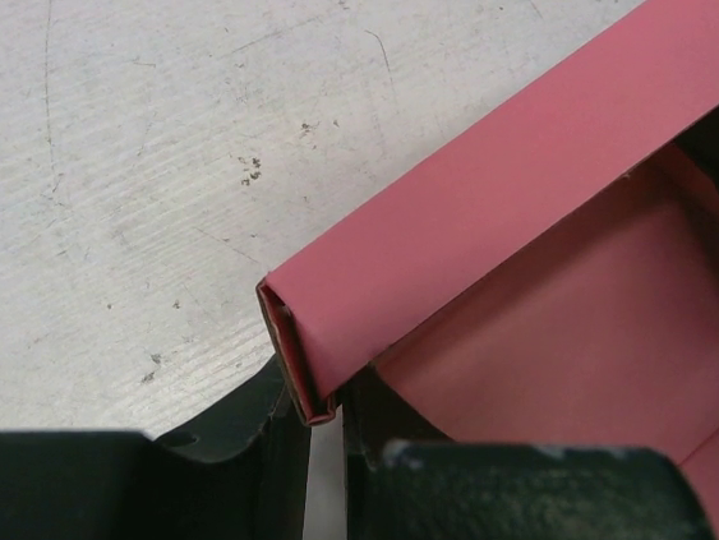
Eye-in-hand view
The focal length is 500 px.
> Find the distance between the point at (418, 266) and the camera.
8.7 centimetres.
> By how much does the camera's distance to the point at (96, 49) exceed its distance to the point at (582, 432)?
3.5 centimetres.
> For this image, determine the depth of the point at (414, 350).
16.0 centimetres.
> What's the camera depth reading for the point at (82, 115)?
18.7 centimetres.
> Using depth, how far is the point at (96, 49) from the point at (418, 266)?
17.8 centimetres.
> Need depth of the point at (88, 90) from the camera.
19.0 centimetres.
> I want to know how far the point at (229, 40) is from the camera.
19.9 centimetres.
